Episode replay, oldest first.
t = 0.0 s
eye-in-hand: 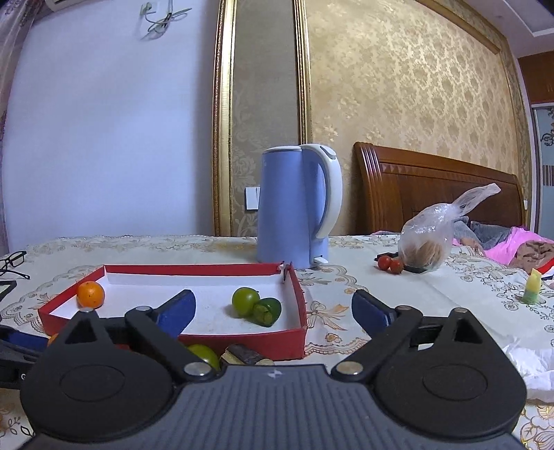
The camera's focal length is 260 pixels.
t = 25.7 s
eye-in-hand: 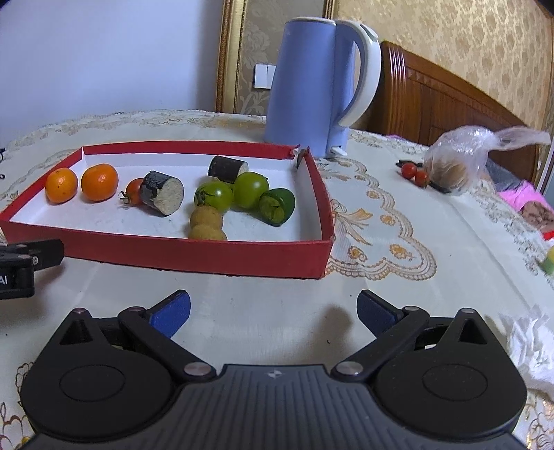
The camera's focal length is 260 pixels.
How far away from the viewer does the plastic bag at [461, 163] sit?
Approximately 315 mm
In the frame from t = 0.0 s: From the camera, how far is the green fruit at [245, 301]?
Approximately 299 mm
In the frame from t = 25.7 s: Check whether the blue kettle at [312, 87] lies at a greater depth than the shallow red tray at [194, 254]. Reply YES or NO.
YES
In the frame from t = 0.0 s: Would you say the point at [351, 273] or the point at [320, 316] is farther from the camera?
The point at [351, 273]
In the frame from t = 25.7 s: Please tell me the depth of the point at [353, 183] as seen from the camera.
Approximately 336 mm
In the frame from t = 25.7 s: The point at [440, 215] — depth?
Approximately 296 mm
